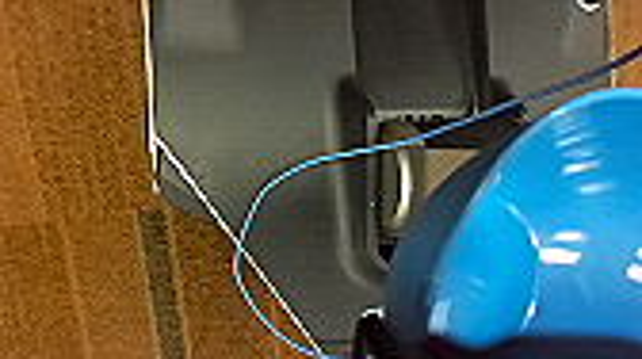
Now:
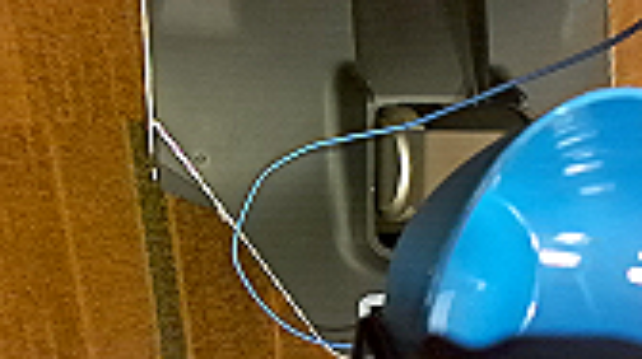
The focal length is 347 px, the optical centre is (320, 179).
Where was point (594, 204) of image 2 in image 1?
moved
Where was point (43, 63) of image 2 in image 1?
[58, 162]
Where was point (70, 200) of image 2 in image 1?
[83, 289]
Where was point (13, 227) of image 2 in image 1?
[29, 318]
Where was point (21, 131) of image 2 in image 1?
[36, 227]
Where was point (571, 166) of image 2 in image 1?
moved
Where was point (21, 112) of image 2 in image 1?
[36, 211]
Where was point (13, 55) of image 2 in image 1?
[29, 158]
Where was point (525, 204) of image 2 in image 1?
moved
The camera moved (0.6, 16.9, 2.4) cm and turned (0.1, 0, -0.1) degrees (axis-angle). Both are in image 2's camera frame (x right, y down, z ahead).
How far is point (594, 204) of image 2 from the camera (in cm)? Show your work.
Same point in image 1: it moved, so can't triangulate
Estimated depth ≈ 16.7 cm
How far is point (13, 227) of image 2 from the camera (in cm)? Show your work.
Same point in image 1: (29, 318)
Lens distortion: small
Without the rotation = (29, 318) rotated by (-0.1, 0, 0.1) degrees = (29, 318)
Shift in y = 318 - 227 = 91 px
Pixels from centre = 318 - 179 = 139 px
Depth = (focal length × move down - pixels from centre × move ahead) / shift = (347 × 16.9 - 139 × 2.4) / 91 = (5864.3 - 333.6) / 91 = 5530.7 / 91 = 60.8 cm
